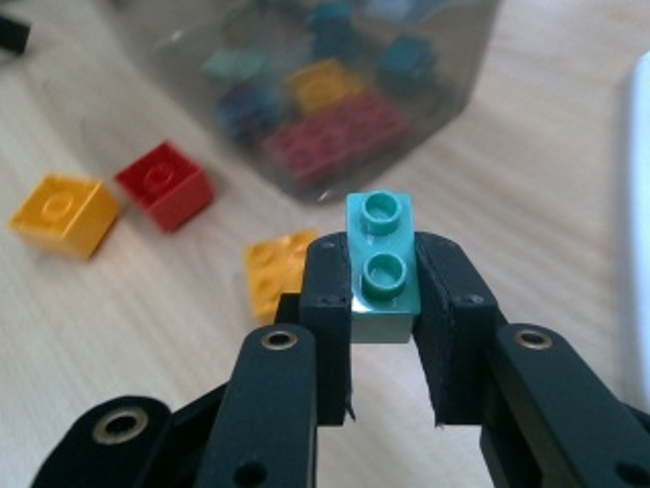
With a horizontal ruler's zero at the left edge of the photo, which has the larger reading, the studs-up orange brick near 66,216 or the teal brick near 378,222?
the teal brick
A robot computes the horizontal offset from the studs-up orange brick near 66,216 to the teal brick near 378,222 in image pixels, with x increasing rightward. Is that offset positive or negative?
positive
